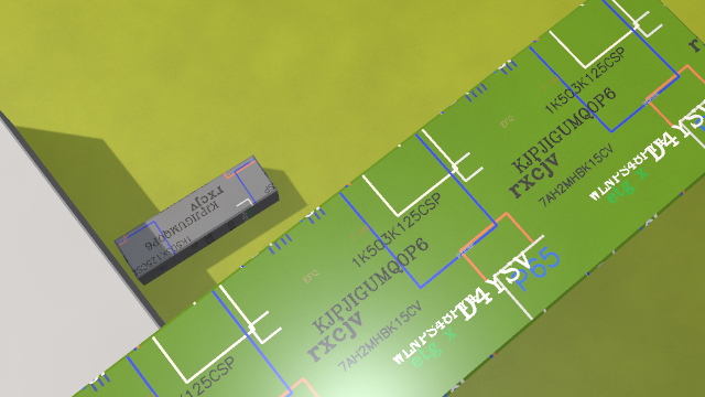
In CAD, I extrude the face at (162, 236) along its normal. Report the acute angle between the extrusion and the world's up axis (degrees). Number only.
0

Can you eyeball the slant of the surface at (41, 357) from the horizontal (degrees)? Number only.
0

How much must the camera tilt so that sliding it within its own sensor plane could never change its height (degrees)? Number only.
17

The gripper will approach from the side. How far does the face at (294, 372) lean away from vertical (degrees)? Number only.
90

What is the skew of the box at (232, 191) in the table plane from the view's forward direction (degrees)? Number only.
53

